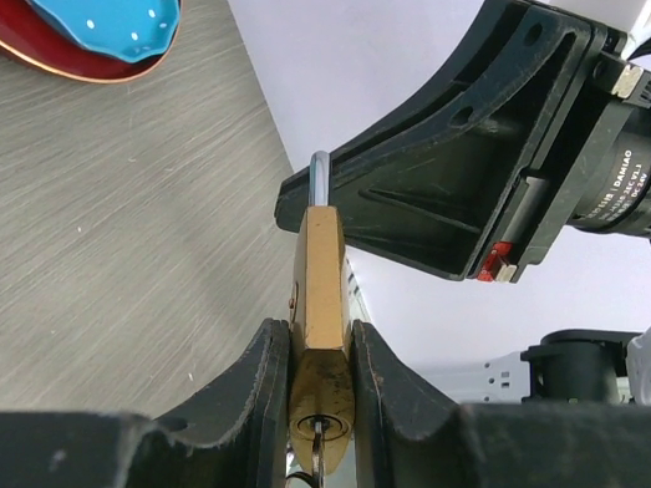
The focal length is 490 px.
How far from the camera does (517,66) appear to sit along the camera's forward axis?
6.39 inches

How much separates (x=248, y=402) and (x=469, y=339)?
865 millimetres

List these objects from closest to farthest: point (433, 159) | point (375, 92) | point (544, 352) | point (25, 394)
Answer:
1. point (433, 159)
2. point (25, 394)
3. point (544, 352)
4. point (375, 92)

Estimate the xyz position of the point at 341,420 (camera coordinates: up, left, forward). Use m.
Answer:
(-0.046, -0.004, 0.125)

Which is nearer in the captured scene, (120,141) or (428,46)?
(120,141)

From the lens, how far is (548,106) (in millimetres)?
166

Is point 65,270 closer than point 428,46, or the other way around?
point 65,270

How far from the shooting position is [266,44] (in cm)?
72.0

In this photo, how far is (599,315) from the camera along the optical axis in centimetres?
76.6

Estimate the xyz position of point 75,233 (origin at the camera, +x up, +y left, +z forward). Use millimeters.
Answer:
(9, 218, 427)

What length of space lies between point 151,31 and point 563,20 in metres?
0.47

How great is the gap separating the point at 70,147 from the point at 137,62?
114mm

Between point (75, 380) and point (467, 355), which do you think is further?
point (467, 355)

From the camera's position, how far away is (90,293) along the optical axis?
0.43 meters

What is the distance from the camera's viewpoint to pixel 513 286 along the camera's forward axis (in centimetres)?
79.6

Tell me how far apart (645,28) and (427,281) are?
0.71 meters

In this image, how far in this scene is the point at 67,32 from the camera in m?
0.42

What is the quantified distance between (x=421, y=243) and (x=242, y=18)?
611 millimetres

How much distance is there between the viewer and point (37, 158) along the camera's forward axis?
1.334 feet

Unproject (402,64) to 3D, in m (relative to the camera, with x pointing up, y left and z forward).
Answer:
(0.244, -0.106, 0.674)

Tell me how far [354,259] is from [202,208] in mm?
382

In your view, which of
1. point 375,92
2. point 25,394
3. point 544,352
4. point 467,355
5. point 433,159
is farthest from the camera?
point 467,355

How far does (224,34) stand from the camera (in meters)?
0.65
